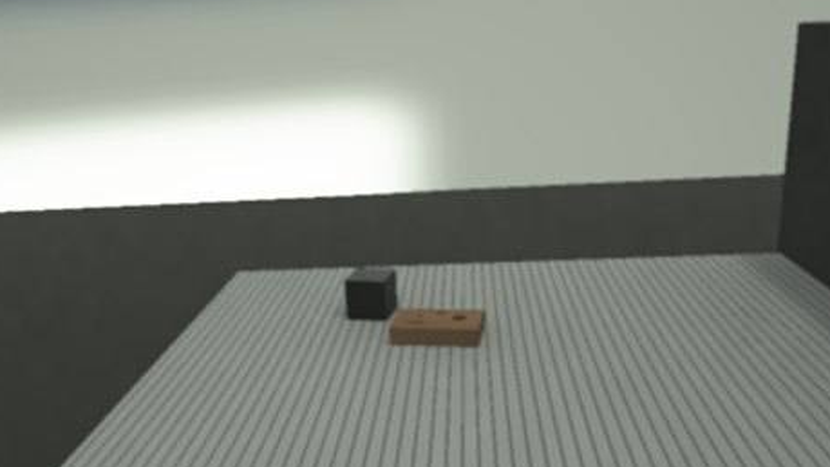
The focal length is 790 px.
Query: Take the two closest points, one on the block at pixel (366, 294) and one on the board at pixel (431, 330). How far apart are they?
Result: 2.1 cm
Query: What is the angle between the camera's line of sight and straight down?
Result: 76 deg
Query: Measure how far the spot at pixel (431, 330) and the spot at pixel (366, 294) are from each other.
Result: 11.0 cm
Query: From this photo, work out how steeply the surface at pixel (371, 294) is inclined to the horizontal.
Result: 90 deg
